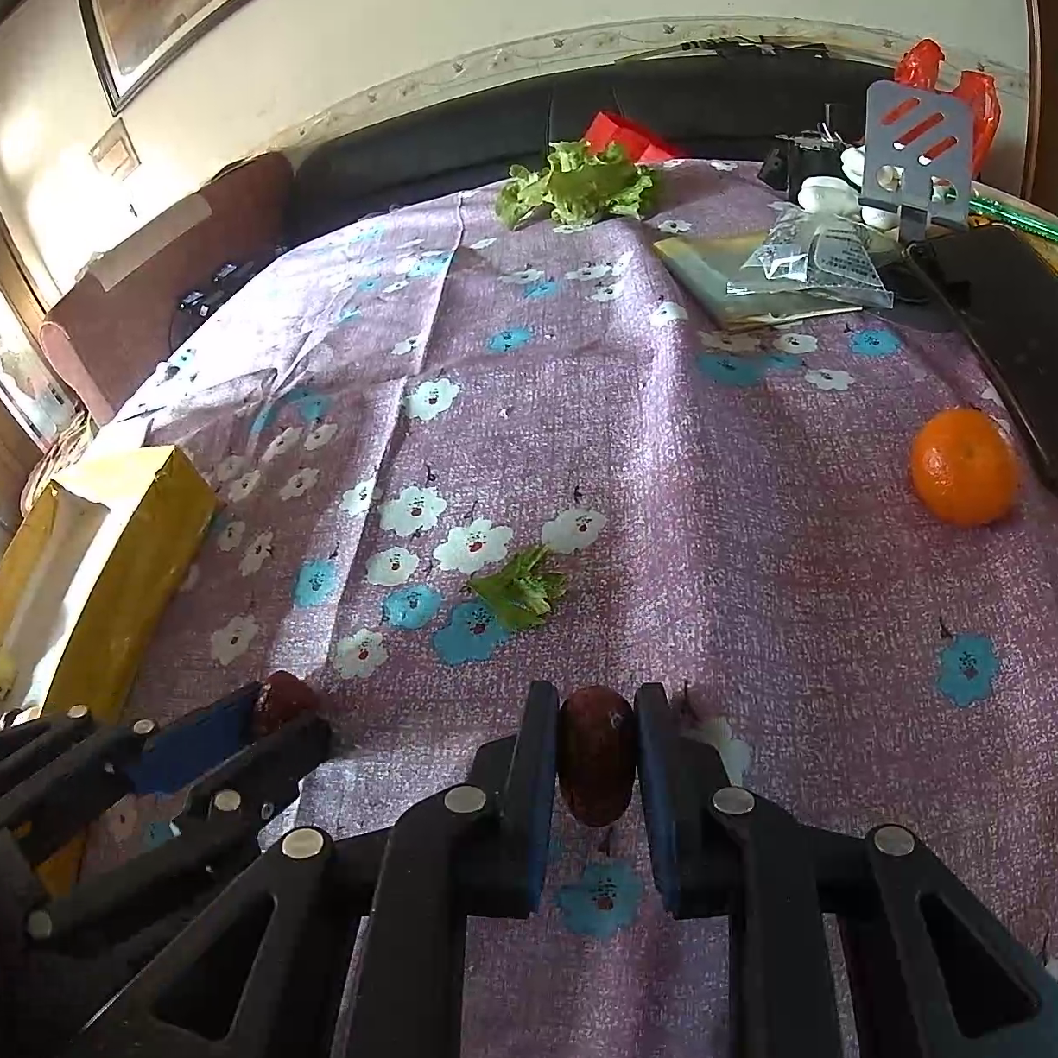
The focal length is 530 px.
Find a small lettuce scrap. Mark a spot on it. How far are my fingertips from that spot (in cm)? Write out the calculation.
Where the fingertips would meet: pixel (594, 706), depth ≈ 12.9 cm
Small lettuce scrap: pixel (522, 590), depth ≈ 16.1 cm
Ahead = object depth - fingertip depth = 16.1 - 12.9 = 3.2 cm
Right of the fingertips ≈ -2.2 cm
Down from the fingertips ≈ -2.7 cm
Straight-line distance = √(ahead² + right² + down²) = √(3.2² + (-2.2)² + (-2.7)²) = 4.7 cm
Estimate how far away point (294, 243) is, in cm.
120.7
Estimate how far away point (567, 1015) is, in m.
0.090
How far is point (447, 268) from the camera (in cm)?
32.2
